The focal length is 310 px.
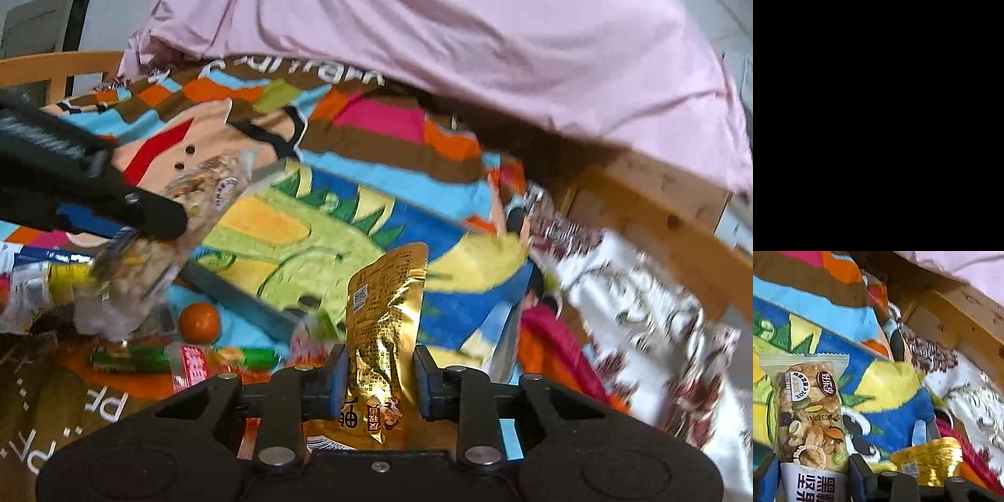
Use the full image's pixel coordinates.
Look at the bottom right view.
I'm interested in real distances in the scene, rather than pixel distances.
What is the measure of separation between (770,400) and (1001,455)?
353 mm

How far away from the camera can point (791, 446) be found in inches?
5.58

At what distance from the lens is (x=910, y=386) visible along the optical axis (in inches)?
19.19

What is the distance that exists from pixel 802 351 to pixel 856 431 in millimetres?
142

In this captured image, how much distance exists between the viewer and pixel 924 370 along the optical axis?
597 mm

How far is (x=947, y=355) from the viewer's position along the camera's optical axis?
61.3 cm

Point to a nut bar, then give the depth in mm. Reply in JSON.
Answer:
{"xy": [810, 422], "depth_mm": 153}

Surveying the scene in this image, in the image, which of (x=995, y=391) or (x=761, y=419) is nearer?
(x=761, y=419)

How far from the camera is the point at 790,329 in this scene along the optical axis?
1.400ft

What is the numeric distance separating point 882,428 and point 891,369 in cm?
12.3

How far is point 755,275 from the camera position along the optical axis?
1.440 ft

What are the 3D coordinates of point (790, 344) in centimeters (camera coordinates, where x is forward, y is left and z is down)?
(41.7, 12.2, -4.6)

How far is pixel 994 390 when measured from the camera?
1.863 ft

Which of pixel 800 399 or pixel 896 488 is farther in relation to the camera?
pixel 800 399

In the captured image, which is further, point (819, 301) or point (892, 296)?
point (892, 296)

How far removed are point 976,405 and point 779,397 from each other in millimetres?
427

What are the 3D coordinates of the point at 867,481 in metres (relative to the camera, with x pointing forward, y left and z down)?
(0.111, 0.003, 0.039)

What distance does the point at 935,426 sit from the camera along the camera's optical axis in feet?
1.362
